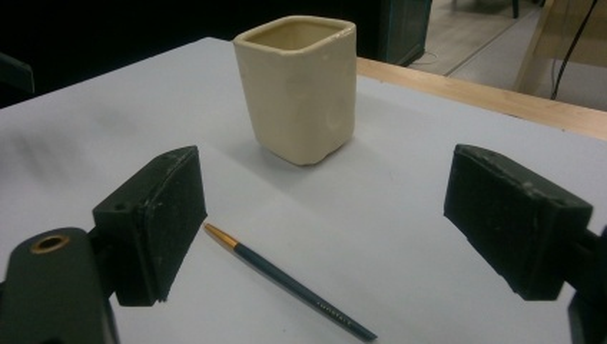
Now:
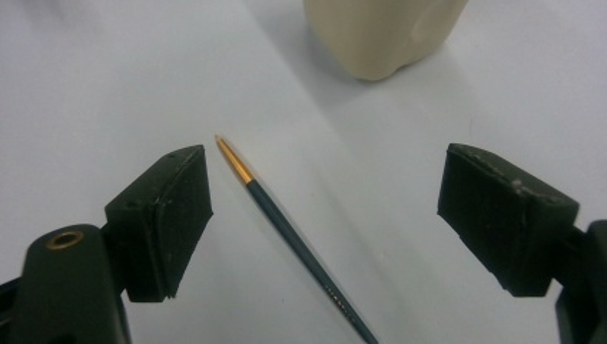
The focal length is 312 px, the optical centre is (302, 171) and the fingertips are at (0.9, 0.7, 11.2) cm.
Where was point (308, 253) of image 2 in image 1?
[295, 282]
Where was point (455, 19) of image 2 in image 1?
[352, 115]
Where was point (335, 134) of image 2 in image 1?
[296, 202]
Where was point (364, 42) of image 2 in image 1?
[298, 133]
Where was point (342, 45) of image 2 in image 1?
[285, 143]
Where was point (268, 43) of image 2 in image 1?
[233, 161]
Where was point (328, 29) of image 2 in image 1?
[273, 137]
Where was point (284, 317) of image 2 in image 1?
[287, 342]
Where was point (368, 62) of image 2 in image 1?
[306, 148]
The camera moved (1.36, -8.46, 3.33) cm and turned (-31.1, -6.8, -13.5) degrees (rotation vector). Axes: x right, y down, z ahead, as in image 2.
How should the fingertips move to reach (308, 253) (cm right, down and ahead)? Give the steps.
In image 1: (295, 282)
Lens distortion: small
Corrected for the turn = (295, 282) rotated by (31.1, 6.8, 13.5) degrees = (327, 109)
Parallax in y = 109 - 253 = -144 px
Pixels from centre = 109 - 171 = -62 px
Depth = (focal length × move down - pixels from centre × move ahead) / parallax = (312 × (-8.46) - (-62) × 3.33) / (-144) = (-2639.52 - (-206.46)) / (-144) = -2433.06 / (-144) = 16.9 cm
Right of the camera = (x - centre x) × depth / focal length = (308 - 302) × 16.9 / 312 = 0.3 cm
Down from the camera = (y - centre y) × depth / focal length = (253 - 171) × 16.9 / 312 = 4.4 cm
From the fingertips = (right, down, depth) - fingertips = (0.3, 4.4, 16.9) - (0.9, 0.7, 11.2) = (-0.6, 3.7, 5.7) cm
Would closing now pinch that exact spot? no
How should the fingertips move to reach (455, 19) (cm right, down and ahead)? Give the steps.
In image 1: (352, 115)
Lens distortion: small
Corrected for the turn = (352, 115) rotated by (31.1, 6.8, 13.5) degrees = (453, -81)
Parallax in y = -81 - 19 = -100 px
Pixels from centre = -81 - 171 = -252 px
Depth = (focal length × move down - pixels from centre × move ahead) / parallax = (312 × (-8.46) - (-252) × 3.33) / (-100) = (-2639.52 - (-839.16)) / (-100) = -1800.36 / (-100) = 18.0 cm
Right of the camera = (x - centre x) × depth / focal length = (455 - 302) × 18.0 / 312 = 8.8 cm
Down from the camera = (y - centre y) × depth / focal length = (19 - 171) × 18.0 / 312 = -8.8 cm
From the fingertips = (right, down, depth) - fingertips = (8.8, -8.8, 18.0) - (0.9, 0.7, 11.2) = (7.9, -9.5, 6.8) cm
Would closing now pinch that exact spot? no
